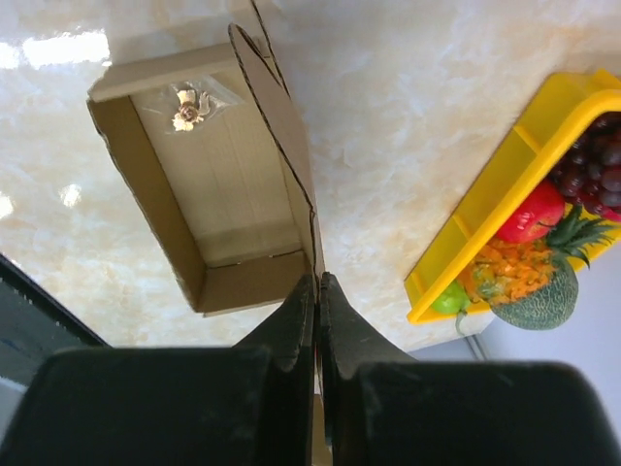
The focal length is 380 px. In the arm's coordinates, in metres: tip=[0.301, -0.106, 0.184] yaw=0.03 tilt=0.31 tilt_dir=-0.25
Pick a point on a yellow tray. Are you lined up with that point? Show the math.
Yellow tray: at (570, 99)
Spot straight below the gripper: (246, 69)
Offset right in the picture ≈ 0.245 m
Offset up in the picture ≈ -0.053 m
Picture right, in the arm's axes = (cos(yaw), sin(yaw)) = (cos(0.03), sin(0.03)) = (1.000, 0.030)
Picture up, in the arm's axes = (-sin(yaw), cos(yaw)) = (-0.030, 1.000)
Move = offset right × picture right + offset up × picture up = 0.245 × (1.000, 0.030) + (-0.053) × (-0.030, 1.000) = (0.247, -0.046) m
New position = tip + move = (0.301, -0.106) + (0.247, -0.046) = (0.548, -0.152) m
Distance to move = √(0.247² + (-0.046)²) = 0.251 m
Lined up (within 0.02 m)? 0.251 ≥ 0.02, so no
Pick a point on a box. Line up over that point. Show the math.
Box: at (223, 191)
Spot straight below the gripper: (246, 69)
Offset right in the picture ≈ -0.035 m
Offset up in the picture ≈ -0.088 m
Picture right, in the arm's axes = (cos(yaw), sin(yaw)) = (cos(0.03), sin(0.03)) = (1.000, 0.030)
Picture up, in the arm's axes = (-sin(yaw), cos(yaw)) = (-0.030, 1.000)
Move = offset right × picture right + offset up × picture up = -0.035 × (1.000, 0.030) + (-0.088) × (-0.030, 1.000) = (-0.032, -0.089) m
New position = tip + move = (0.301, -0.106) + (-0.032, -0.089) = (0.269, -0.195) m
Distance to move = √((-0.032)² + (-0.089)²) = 0.095 m
Lined up before the move (within 0.02 m)? 0.095 ≥ 0.02, so no
